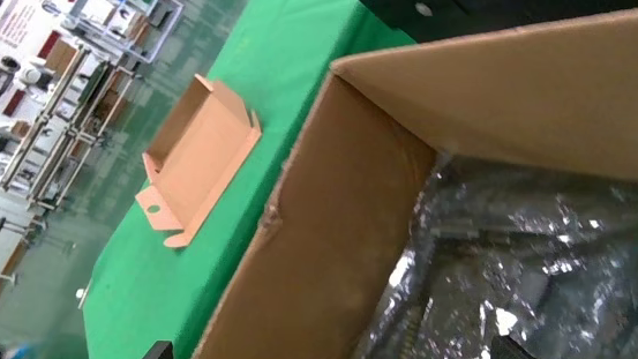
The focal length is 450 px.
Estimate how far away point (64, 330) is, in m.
3.81
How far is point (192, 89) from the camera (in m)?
1.08
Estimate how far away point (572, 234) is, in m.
0.27
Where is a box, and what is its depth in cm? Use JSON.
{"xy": [208, 135], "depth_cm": 91.0}
